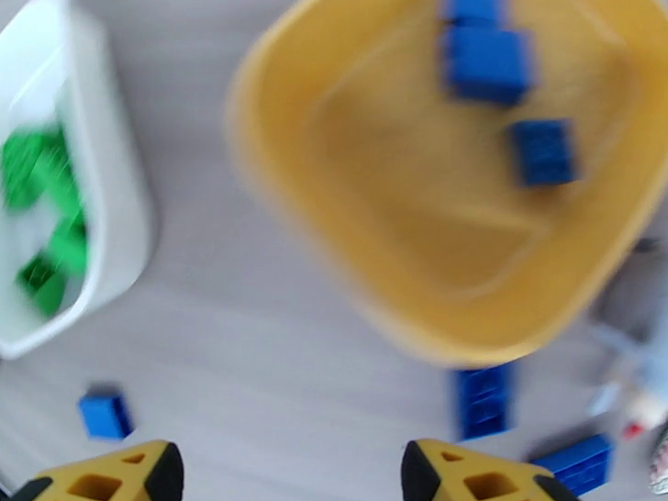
- I need the image direction: is the blue lego at (544,151) up or down from the blue brick at (488,68) in this shot?
- Down
- hand left of the white tray at (50,56)? Write 1 for yes and 0 for no.
- 0
- If the blue brick at (488,68) had to go to where the white tray at (50,56) is, what would the move be in the camera's left/right, up/down and forward/back directions?
- Left: 29.5 cm, up: 9.3 cm, forward: 9.6 cm
- On the screen, which way vertically is the blue brick at (488,68) from the yellow plastic tray at (473,265)? Up or down?
- Up
